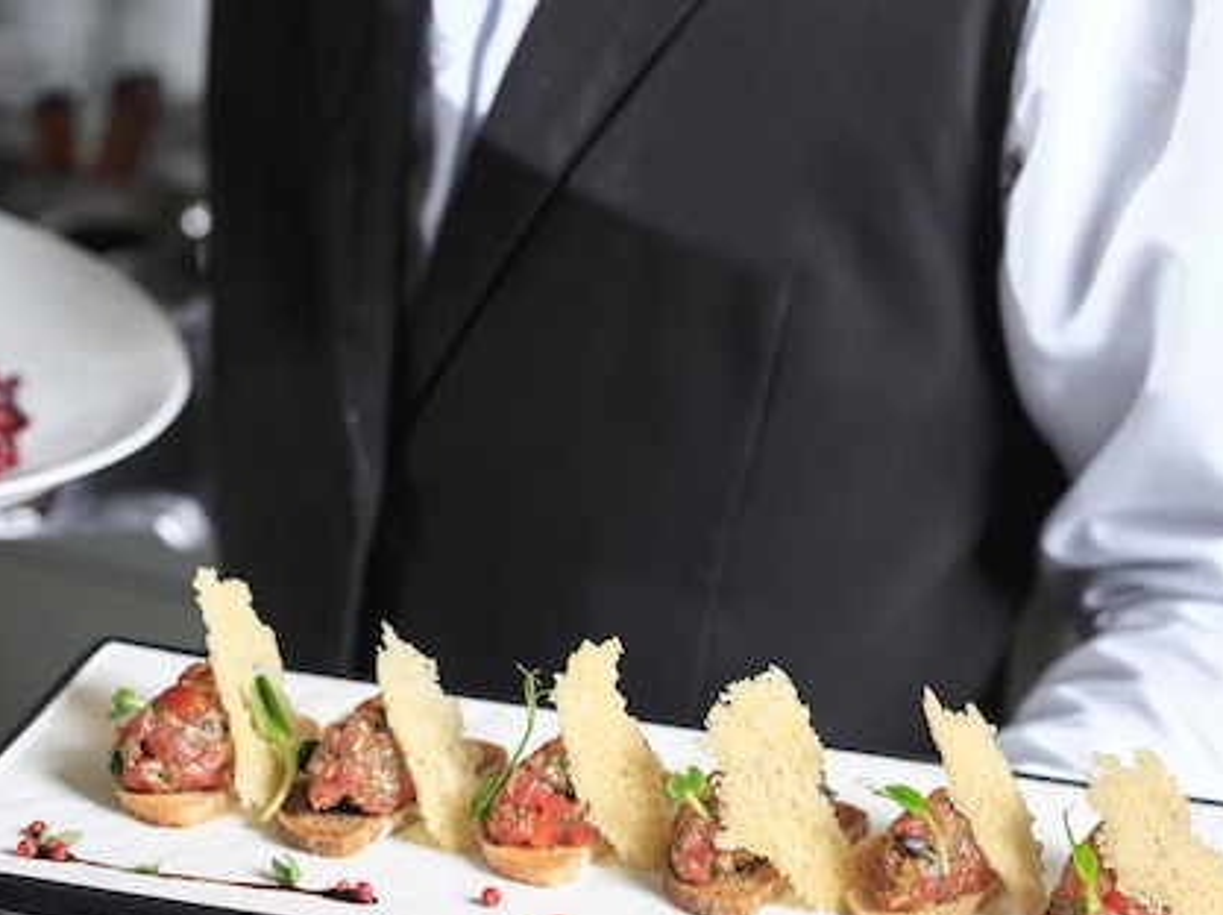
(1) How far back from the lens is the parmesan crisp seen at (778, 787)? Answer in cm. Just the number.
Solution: 93.5
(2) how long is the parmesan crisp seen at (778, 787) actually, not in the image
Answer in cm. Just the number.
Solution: 6.2
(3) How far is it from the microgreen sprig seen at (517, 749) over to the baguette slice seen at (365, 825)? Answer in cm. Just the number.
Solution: 5.0
